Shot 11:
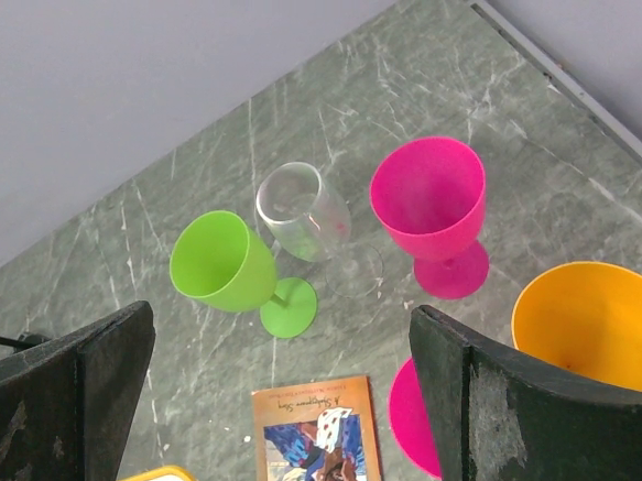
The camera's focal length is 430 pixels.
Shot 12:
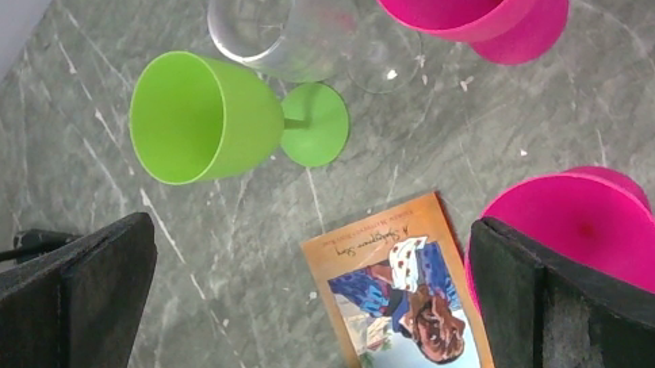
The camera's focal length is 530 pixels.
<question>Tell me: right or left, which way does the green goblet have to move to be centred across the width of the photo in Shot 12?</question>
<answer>Right.</answer>
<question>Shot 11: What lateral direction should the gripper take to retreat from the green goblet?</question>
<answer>Right.</answer>
